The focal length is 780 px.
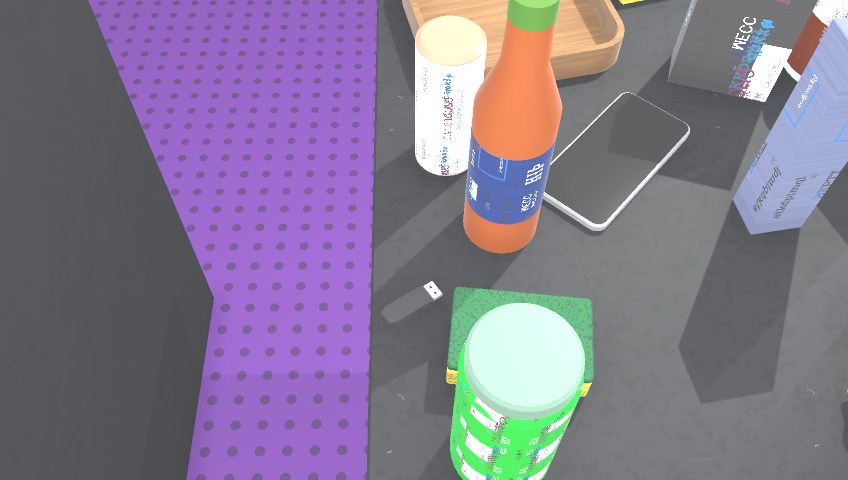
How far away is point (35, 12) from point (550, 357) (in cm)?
67.2

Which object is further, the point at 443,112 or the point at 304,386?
the point at 304,386

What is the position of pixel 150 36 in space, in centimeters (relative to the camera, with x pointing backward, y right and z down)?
(-193.2, -67.7, -50.4)

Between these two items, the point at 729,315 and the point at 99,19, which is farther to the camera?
the point at 99,19

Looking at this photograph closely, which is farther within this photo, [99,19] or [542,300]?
[99,19]

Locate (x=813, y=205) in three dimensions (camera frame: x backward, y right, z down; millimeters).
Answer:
(-617, 308, -27)

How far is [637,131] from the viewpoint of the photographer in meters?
0.690

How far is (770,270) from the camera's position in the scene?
2.032 ft

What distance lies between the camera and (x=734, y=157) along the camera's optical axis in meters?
0.685

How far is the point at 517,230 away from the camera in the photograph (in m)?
0.602

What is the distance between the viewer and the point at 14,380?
749 mm

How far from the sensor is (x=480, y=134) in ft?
1.737

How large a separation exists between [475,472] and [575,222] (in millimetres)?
242

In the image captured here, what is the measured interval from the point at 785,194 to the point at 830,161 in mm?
40

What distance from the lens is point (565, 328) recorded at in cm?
42.0

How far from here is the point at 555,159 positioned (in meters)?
0.672

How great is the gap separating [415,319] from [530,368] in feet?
0.639
